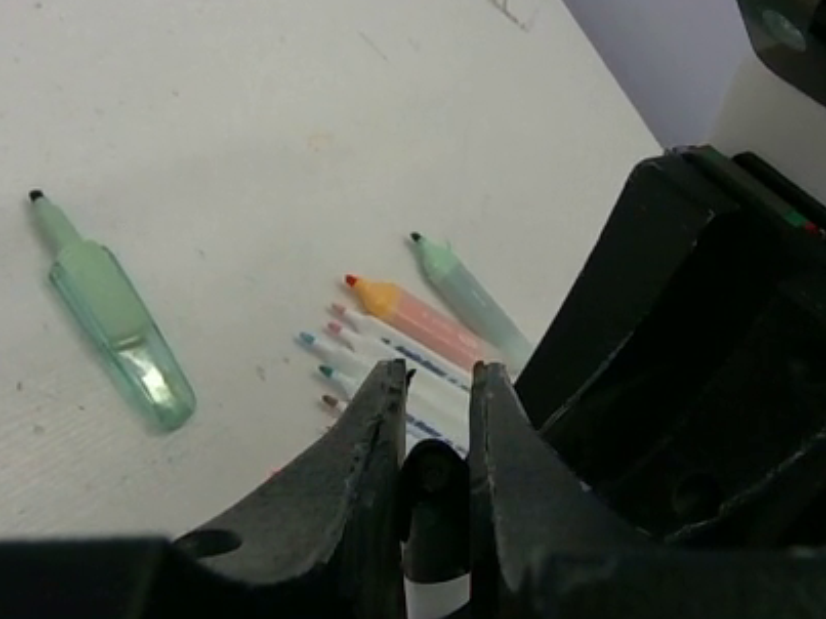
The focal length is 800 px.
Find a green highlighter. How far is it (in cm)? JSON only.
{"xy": [87, 277], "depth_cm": 33.3}
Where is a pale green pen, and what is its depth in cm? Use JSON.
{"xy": [447, 273], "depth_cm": 46.8}
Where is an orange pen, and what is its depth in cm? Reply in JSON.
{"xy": [392, 304], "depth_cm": 43.0}
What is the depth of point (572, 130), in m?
0.64
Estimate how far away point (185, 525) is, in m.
0.32
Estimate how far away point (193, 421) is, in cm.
34.6
